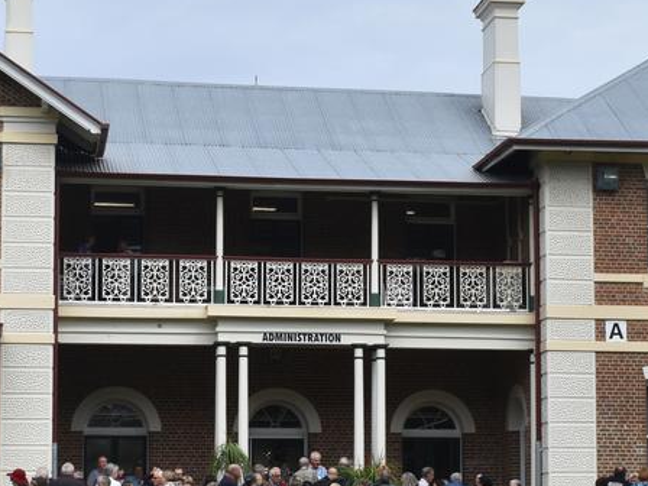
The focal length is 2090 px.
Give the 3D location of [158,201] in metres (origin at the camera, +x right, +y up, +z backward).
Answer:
(-2.63, 0.65, -33.36)

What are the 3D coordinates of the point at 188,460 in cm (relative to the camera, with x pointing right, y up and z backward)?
(-213, -344, -3311)

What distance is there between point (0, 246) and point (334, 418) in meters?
6.67

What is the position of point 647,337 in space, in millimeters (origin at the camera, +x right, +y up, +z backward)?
(4882, -1431, -31415)

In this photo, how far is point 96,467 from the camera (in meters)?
29.5

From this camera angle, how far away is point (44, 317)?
98.9 ft

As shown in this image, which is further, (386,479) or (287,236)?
(287,236)

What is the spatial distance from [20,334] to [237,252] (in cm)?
477

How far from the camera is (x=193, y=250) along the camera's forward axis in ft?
109

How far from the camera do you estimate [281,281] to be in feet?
104

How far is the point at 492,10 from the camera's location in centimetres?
3436

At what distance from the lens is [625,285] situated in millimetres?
31430

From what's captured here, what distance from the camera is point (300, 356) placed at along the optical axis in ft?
111

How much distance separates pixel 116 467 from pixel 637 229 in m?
9.27

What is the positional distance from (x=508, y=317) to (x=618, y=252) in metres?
1.96

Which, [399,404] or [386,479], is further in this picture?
[399,404]

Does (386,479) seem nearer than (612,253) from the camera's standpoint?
Yes

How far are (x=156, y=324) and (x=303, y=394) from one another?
3401 mm

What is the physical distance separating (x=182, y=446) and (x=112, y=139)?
4962 millimetres

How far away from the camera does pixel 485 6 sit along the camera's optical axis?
34.7m

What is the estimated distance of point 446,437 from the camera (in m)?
34.4
